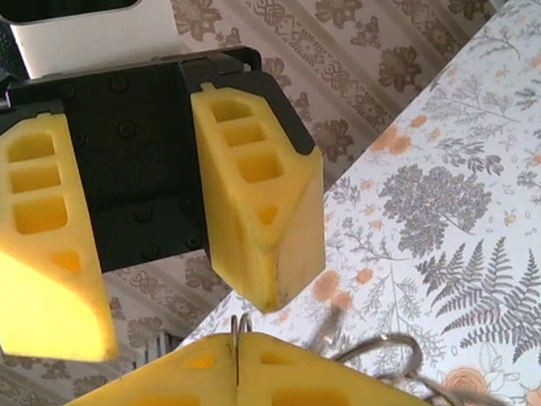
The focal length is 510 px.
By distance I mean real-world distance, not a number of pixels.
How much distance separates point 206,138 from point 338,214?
55.8 centimetres

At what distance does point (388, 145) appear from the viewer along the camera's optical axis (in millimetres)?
685

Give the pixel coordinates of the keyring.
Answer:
(382,340)

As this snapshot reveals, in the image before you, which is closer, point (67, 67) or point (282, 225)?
point (282, 225)

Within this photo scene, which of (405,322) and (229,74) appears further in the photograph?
(405,322)

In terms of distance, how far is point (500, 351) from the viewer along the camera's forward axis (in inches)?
16.45

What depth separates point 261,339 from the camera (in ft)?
0.291

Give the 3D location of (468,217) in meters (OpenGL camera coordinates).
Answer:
(0.191, -0.013, -0.517)

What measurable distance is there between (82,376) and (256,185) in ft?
2.737

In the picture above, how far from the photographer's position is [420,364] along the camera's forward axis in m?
0.461

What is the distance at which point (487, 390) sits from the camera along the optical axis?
0.407 metres

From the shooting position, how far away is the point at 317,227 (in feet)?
0.405

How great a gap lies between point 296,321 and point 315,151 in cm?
51.1

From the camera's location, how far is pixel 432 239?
0.535 m

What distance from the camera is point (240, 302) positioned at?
28.44 inches

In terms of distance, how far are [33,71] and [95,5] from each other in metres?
0.031

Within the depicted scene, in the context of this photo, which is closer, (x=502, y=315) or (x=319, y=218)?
(x=319, y=218)

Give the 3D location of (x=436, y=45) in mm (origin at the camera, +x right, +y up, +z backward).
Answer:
(240, 229, -746)
